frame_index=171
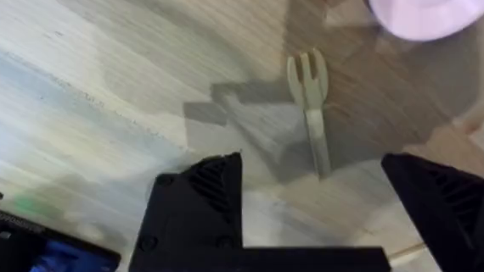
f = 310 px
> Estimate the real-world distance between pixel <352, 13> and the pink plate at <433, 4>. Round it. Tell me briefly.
Looks like 4 cm.
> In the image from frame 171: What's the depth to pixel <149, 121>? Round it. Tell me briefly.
It's about 22 cm away.
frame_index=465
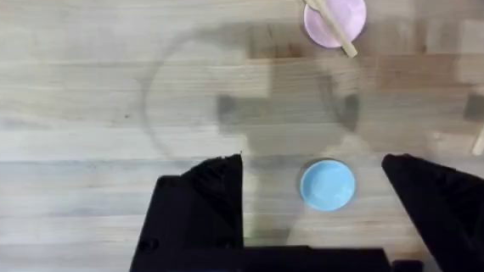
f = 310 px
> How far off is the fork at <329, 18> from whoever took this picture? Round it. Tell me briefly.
About 40 cm from the camera.
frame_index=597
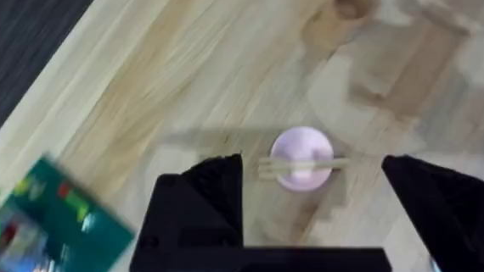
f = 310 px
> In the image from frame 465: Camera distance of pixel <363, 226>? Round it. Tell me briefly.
Maybe 48 cm.
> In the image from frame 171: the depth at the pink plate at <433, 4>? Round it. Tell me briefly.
18 cm from the camera.
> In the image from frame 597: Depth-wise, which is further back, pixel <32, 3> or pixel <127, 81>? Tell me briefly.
Pixel <32, 3> is more distant.
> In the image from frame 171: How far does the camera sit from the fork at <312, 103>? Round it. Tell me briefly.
It's about 22 cm away.
